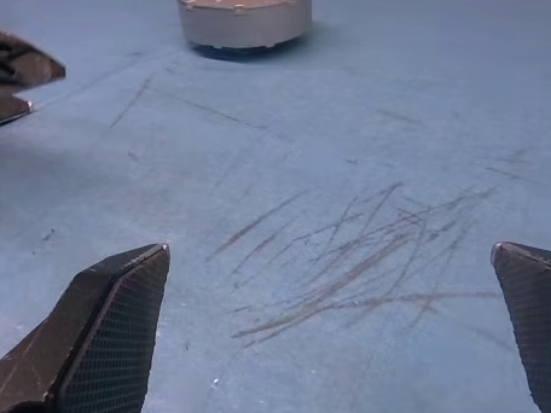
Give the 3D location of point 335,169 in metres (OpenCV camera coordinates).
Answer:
(0.029, -0.018, 0.231)

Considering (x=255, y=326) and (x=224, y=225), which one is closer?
(x=255, y=326)

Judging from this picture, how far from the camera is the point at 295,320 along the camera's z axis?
16.2 centimetres

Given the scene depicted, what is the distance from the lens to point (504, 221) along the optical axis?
7.69 inches

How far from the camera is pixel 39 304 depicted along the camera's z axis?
0.171 meters

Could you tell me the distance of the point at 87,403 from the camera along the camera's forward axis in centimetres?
6.6

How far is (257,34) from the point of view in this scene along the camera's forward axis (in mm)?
334

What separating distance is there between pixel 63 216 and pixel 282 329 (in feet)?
0.383

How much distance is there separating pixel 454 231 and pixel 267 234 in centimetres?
7.5

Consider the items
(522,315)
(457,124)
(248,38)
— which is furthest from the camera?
(248,38)

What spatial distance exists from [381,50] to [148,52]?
174 mm

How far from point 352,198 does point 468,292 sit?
0.065 metres

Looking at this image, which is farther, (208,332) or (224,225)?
(224,225)

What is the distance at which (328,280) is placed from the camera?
175 millimetres

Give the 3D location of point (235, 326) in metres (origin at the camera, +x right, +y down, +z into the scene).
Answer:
(-0.014, 0.040, 0.161)

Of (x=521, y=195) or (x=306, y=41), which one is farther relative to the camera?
(x=306, y=41)

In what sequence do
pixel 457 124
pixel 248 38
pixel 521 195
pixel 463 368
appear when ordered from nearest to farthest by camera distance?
pixel 463 368 < pixel 521 195 < pixel 457 124 < pixel 248 38

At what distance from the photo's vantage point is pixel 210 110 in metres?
0.287

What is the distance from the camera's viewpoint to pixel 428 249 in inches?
7.25

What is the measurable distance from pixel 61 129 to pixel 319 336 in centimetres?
19.8

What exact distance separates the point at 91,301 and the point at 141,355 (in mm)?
19

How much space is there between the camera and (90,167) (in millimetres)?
244

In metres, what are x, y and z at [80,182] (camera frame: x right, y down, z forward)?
(-0.096, -0.012, 0.234)
